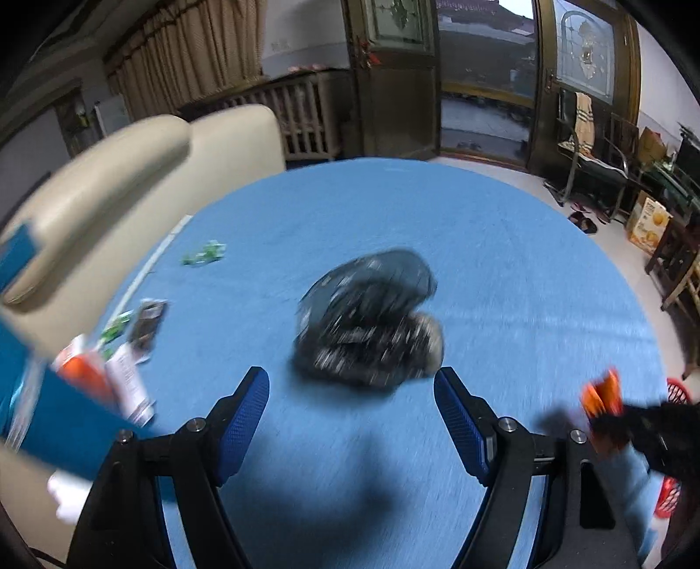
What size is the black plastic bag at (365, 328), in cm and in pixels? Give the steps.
Real size ≈ 8.8 cm
Opposite edges: (358, 259), (372, 386)
Apparent size = √((372 - 358)² + (386 - 259)²) = 128 px
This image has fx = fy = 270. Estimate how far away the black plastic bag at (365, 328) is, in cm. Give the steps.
Depth = focal length × real size / apparent size = 270 × 8.8 / 128 = 18.6 cm
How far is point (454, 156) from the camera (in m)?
2.124
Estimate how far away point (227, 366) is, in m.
0.246
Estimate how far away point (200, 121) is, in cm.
51.6
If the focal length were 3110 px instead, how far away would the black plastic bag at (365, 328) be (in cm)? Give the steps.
Depth = focal length × real size / apparent size = 3110 × 8.8 / 128 = 213.8 cm
